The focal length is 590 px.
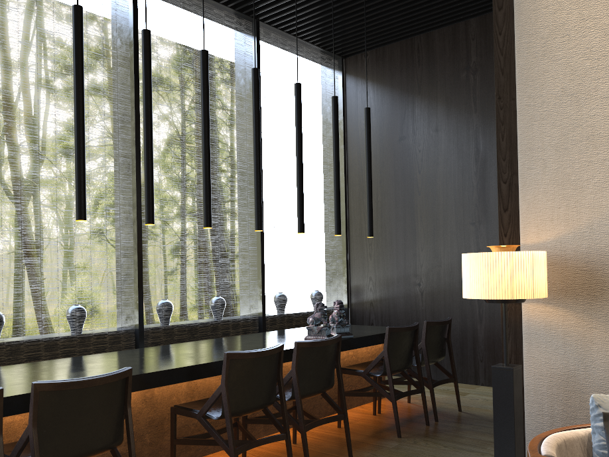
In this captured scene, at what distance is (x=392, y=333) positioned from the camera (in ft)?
14.5

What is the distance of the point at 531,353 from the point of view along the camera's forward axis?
287 centimetres

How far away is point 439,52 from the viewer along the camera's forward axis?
21.9ft

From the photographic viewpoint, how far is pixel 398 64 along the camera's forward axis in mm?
7013

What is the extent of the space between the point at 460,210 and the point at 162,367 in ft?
13.1

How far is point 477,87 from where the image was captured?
6.35 meters

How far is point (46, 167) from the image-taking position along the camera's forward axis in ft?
58.8

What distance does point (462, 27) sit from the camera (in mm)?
6496

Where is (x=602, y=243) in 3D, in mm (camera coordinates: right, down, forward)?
(1369, 70, 2684)

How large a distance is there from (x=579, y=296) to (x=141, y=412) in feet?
8.57

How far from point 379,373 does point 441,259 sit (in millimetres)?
2345

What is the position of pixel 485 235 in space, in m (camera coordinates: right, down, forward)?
(1.91, 0.08, 6.20)

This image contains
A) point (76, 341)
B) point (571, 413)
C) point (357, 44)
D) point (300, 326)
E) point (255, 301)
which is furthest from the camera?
point (357, 44)

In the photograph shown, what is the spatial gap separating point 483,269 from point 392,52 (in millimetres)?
5039

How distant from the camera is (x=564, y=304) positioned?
9.11ft

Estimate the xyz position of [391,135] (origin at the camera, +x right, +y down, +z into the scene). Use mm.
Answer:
(1034, -1095, 7024)

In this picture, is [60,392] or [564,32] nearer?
[60,392]

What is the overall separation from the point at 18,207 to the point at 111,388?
2.34 meters

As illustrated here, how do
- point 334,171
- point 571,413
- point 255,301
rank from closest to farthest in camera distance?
point 571,413 < point 334,171 < point 255,301

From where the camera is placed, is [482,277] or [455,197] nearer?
[482,277]

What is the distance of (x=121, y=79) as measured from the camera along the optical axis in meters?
5.31

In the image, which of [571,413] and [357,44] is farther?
[357,44]

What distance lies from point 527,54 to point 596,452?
6.19 feet
